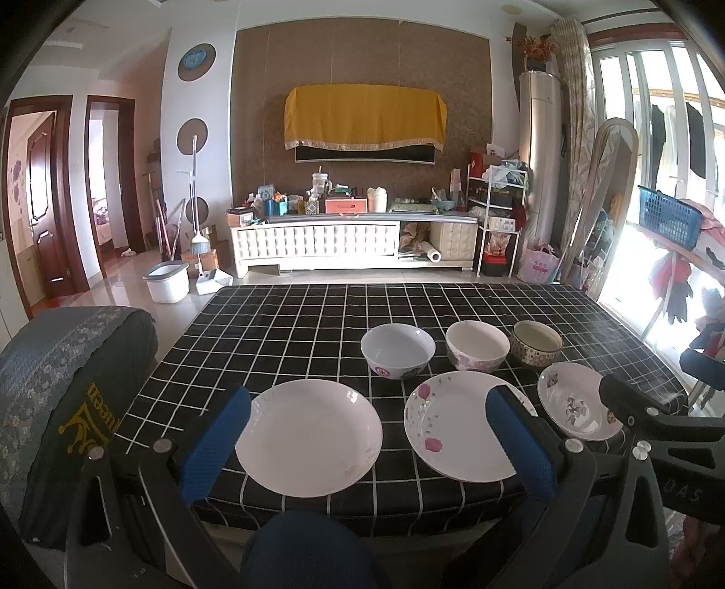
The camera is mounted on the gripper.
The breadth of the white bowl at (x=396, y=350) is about 11.3 centimetres.
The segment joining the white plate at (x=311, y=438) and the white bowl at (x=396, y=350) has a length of 20.5 centimetres.
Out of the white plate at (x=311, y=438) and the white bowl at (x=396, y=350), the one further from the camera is the white bowl.
